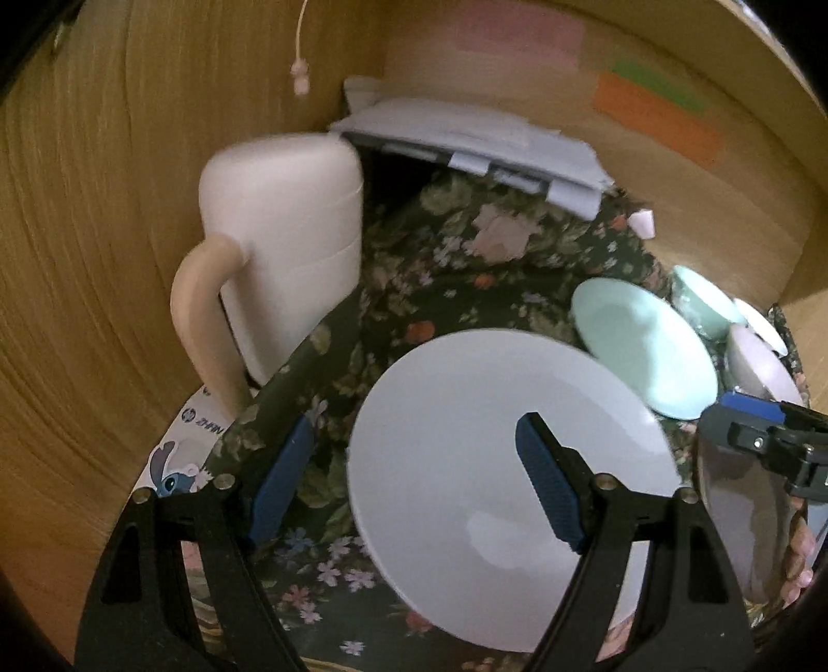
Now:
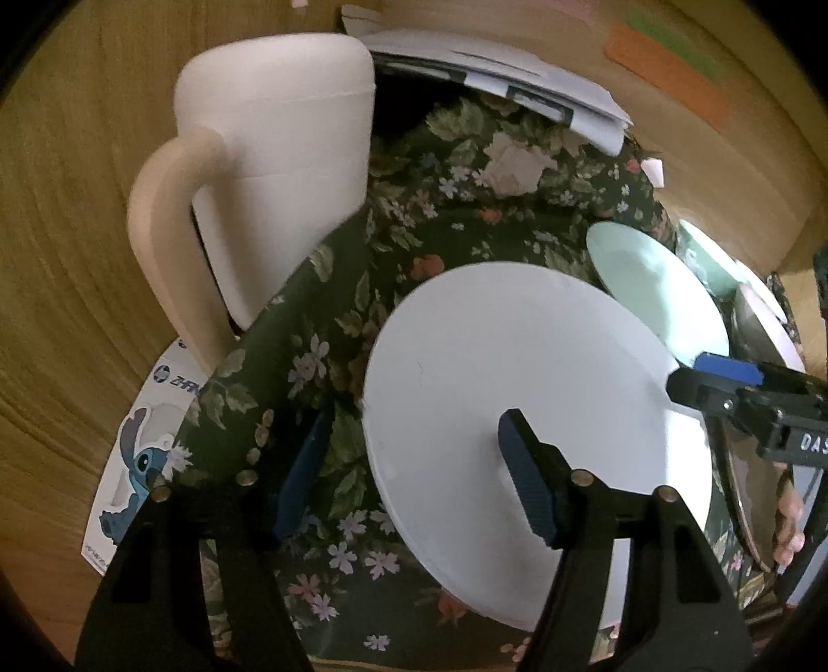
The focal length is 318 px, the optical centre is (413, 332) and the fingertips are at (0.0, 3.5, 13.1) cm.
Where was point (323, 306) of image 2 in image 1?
[322, 373]
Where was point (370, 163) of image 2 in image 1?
[364, 247]
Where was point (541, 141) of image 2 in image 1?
[526, 209]
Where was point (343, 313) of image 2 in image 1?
[340, 377]
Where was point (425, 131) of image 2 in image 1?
[418, 207]
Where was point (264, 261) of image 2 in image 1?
[276, 334]
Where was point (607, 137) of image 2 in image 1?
[584, 204]
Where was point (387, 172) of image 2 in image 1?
[386, 244]
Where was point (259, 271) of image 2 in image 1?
[272, 340]
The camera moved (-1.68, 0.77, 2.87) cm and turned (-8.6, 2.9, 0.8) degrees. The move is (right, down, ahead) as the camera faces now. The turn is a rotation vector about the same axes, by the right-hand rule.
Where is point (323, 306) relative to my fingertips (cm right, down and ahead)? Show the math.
Same point in image 1: (322, 373)
Lens distortion: too large to triangulate
Depth by eye ~ 11.7 cm
Right of the camera = (x - centre x) * depth / focal length = (323 - 413) * 11.7 / 318 = -3.3 cm
Down from the camera = (y - centre y) * depth / focal length = (306 - 332) * 11.7 / 318 = -1.0 cm
Offset = (right, down, depth) - fingertips = (-3.3, -1.0, 11.7) - (0.0, 3.5, 13.1) = (-3.3, -4.5, -1.4) cm
Between the fingers? no
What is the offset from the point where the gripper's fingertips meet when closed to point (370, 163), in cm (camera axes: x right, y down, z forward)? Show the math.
Same point in image 1: (364, 247)
Lens distortion: too large to triangulate
Depth by eye ~ 20.9 cm
Right of the camera ~ -3.1 cm
Down from the camera ~ -12.5 cm
Offset = (right, down, depth) - fingertips = (-3.1, -12.5, 20.9) - (0.0, 3.5, 13.1) = (-3.1, -16.0, 7.8) cm
Between the fingers? no
